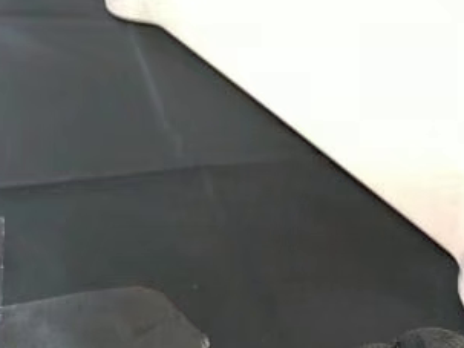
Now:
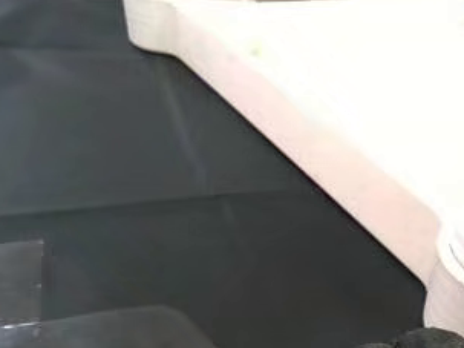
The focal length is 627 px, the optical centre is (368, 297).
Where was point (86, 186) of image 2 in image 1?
[52, 159]
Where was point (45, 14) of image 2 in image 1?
out of view
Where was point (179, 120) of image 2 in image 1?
[153, 89]
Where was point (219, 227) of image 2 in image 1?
[199, 201]
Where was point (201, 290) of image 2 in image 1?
[181, 268]
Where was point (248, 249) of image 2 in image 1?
[231, 223]
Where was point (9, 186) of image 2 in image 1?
out of view
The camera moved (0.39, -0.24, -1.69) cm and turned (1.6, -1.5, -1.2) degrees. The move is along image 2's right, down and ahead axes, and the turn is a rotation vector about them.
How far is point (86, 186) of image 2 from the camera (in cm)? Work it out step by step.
Match in image 1: (52, 159)
Lens distortion: small
With the camera's turn undone = (52, 159) rotated by (-1.6, 1.5, 1.2) degrees = (77, 173)
Parallax in y = 173 - 186 = -13 px
Pixels from centre = 173 - 297 = -124 px
Depth = (focal length * move down - pixels from centre * move ahead) / parallax = (627 * (-0.24) - (-124) * (-1.69)) / (-13) = (-150.48 - 209.56) / (-13) = -360.04 / (-13) = 27.7 cm
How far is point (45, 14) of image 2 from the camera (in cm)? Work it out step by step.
Match in image 1: out of view, so can't triangulate
Depth: about 42.1 cm
